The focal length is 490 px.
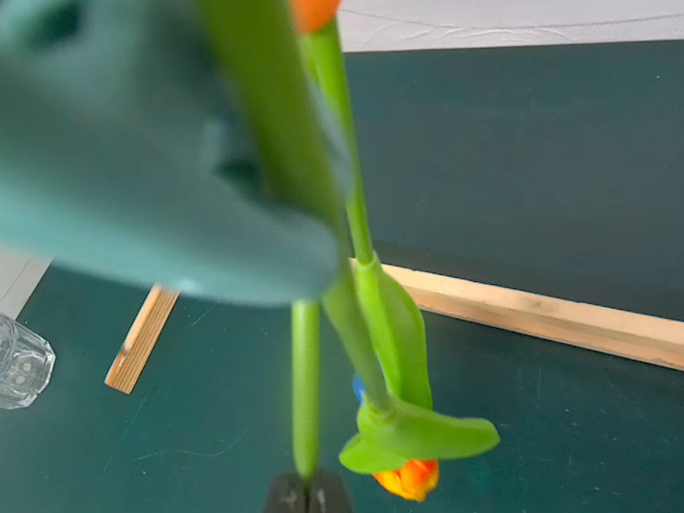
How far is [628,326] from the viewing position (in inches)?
11.55

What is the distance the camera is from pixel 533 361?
0.34m

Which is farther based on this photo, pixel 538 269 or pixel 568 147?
pixel 568 147

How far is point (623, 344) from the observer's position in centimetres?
30.8

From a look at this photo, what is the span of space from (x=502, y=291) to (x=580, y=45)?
10.36 inches

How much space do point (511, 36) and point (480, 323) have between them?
29.0cm

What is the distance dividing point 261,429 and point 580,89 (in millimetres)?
371

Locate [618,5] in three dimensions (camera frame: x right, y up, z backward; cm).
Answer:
(23.3, 20.1, -43.5)

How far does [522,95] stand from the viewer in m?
0.45

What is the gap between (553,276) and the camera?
0.36 metres

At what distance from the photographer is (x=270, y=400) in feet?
1.25

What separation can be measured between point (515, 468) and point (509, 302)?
0.09 metres

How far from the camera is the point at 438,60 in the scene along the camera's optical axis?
1.674ft

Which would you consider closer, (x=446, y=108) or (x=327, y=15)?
(x=327, y=15)

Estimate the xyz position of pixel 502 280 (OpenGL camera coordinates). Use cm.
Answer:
(11.5, -1.5, -37.1)

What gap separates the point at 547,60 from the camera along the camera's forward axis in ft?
1.51

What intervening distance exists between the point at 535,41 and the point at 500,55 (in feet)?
0.12

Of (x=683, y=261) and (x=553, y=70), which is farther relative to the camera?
(x=553, y=70)

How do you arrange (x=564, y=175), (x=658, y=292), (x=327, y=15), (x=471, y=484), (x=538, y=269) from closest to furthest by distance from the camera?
(x=327, y=15), (x=471, y=484), (x=658, y=292), (x=538, y=269), (x=564, y=175)

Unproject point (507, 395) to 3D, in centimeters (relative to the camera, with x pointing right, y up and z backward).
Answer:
(10.4, -8.2, -33.3)

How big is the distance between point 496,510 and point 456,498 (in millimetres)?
23

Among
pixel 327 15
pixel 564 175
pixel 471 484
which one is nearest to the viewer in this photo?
pixel 327 15

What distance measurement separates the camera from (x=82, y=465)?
40.7 centimetres
